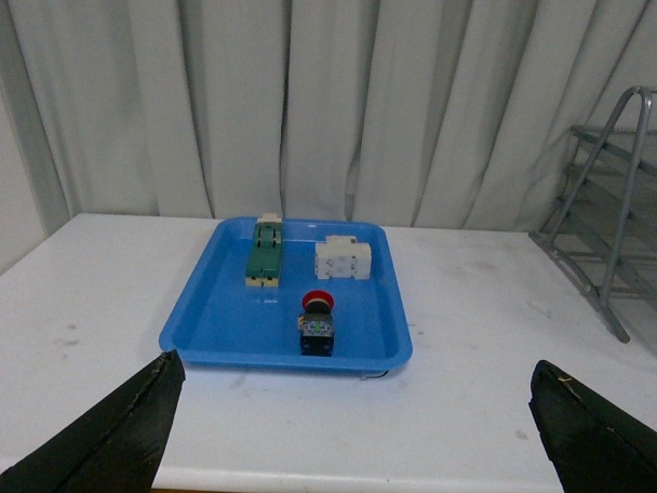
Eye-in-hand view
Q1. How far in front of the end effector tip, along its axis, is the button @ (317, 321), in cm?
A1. 29.5cm

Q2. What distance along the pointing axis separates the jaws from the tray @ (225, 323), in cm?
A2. 33.0cm

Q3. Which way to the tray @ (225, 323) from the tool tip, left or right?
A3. left

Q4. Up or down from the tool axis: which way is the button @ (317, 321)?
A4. down

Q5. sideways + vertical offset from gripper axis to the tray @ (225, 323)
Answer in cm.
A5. left 10.9cm and down 24.4cm

